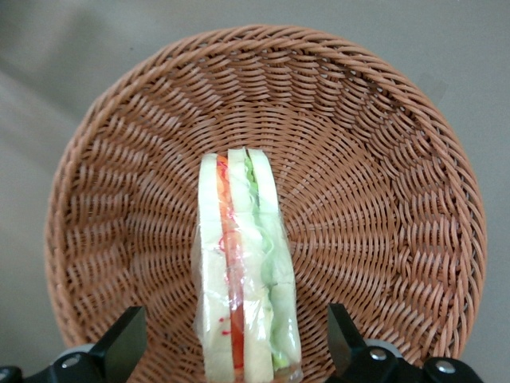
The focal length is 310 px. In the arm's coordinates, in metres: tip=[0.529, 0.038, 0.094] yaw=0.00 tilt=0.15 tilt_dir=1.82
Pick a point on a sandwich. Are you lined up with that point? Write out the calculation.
Sandwich: at (247, 322)
Where the gripper would land: (234, 295)
Gap right in the image ≈ 0.008 m
Gap up in the image ≈ -0.007 m
Image right, in the arm's axes = (cos(yaw), sin(yaw)) = (cos(0.00), sin(0.00)) = (1.000, 0.000)
Image up, in the arm's axes = (-sin(yaw), cos(yaw)) = (0.000, 1.000)
Move = gap right × image right + gap up × image up = 0.008 × (1.000, 0.000) + (-0.007) × (0.000, 1.000) = (0.008, -0.007) m
Goal = tip + move = (0.529, 0.038) + (0.008, -0.007) = (0.537, 0.031) m
Length of the move = √(0.008² + (-0.007)²) = 0.011 m
Lined up (within 0.02 m)? 0.011 < 0.02, so yes
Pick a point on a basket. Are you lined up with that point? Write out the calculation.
Basket: at (379, 195)
Where the gripper would land: (234, 295)
Gap right in the image ≈ 0.107 m
Gap up in the image ≈ 0.051 m
Image right, in the arm's axes = (cos(yaw), sin(yaw)) = (cos(0.00), sin(0.00)) = (1.000, 0.000)
Image up, in the arm's axes = (-sin(yaw), cos(yaw)) = (0.000, 1.000)
Move = gap right × image right + gap up × image up = 0.107 × (1.000, 0.000) + 0.051 × (0.000, 1.000) = (0.107, 0.051) m
Goal = tip + move = (0.529, 0.038) + (0.107, 0.051) = (0.636, 0.089) m
Length of the move = √(0.107² + 0.051²) = 0.119 m
Lined up (within 0.02 m)? 0.119 ≥ 0.02, so no
